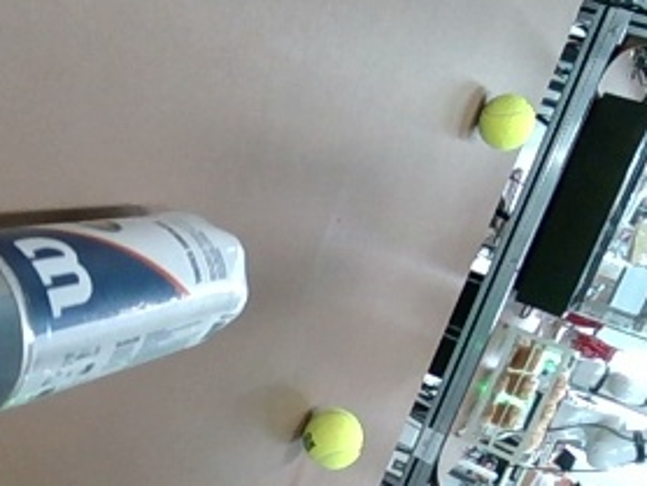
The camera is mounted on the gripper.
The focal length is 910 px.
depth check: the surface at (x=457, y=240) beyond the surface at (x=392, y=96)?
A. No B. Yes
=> B
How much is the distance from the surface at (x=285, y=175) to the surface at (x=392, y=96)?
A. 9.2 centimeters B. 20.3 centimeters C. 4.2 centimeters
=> B
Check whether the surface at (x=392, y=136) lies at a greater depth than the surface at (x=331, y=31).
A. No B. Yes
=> B
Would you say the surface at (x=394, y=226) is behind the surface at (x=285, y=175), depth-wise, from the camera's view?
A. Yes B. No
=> A
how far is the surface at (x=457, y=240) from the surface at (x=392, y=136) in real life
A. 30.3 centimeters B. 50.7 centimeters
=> B
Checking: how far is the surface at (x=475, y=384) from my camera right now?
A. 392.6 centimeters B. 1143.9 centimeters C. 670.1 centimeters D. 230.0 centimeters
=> D
